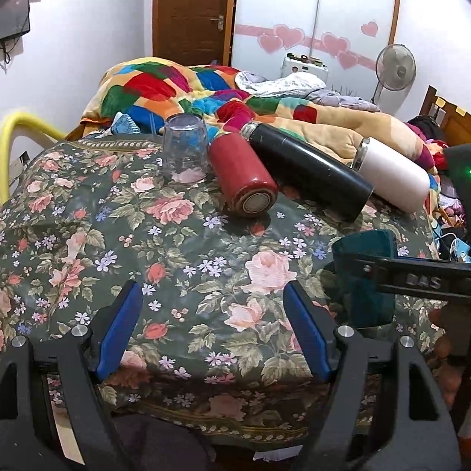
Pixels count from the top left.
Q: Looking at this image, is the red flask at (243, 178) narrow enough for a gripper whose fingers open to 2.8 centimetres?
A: no
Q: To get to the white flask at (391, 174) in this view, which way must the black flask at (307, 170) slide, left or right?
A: right
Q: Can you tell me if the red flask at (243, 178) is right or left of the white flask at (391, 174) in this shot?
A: left
